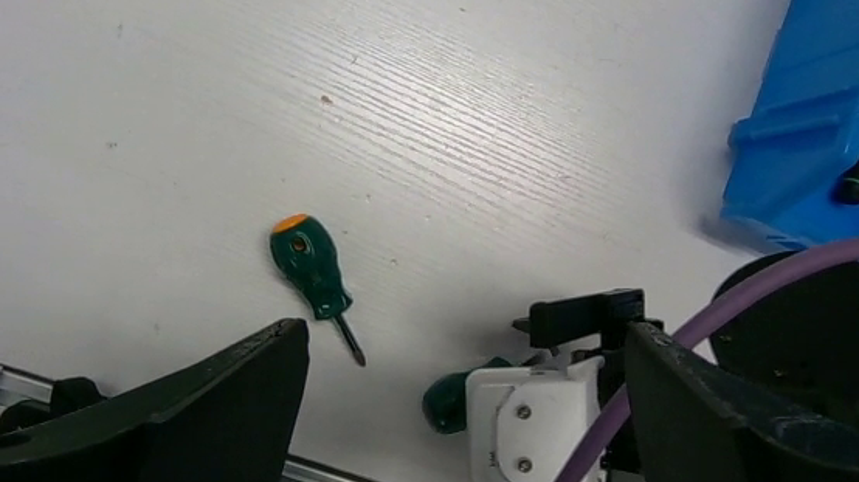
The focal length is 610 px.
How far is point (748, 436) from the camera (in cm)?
7.8
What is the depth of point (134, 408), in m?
0.09
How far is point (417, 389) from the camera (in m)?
0.39
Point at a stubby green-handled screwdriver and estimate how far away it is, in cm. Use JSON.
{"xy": [304, 253], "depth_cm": 33.4}
